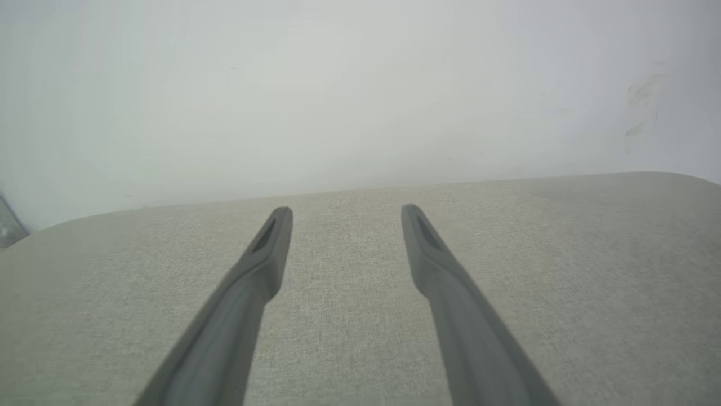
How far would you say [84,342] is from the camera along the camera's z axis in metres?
0.194

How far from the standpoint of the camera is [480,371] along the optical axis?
0.174 feet

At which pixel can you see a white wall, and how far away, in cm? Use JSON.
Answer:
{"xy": [360, 85], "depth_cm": 51.1}

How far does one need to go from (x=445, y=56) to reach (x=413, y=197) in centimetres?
29.3

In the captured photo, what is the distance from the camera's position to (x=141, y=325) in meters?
0.208

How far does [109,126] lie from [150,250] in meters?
0.374

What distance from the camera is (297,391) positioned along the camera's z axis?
0.543 ft

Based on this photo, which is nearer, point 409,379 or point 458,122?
point 409,379

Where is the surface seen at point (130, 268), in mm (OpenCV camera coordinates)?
(-229, 75, 267)

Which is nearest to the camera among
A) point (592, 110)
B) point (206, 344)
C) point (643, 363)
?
point (206, 344)

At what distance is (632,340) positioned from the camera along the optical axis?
183mm

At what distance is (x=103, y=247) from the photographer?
30.2 centimetres

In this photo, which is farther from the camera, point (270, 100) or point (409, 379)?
point (270, 100)

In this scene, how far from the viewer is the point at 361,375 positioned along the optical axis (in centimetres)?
17.3

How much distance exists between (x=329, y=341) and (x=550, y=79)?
63.0 cm

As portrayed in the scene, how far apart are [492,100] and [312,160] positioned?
0.385m

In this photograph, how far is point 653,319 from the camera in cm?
19.6

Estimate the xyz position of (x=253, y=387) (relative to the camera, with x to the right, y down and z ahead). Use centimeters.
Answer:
(-6.6, 12.1, 16.7)
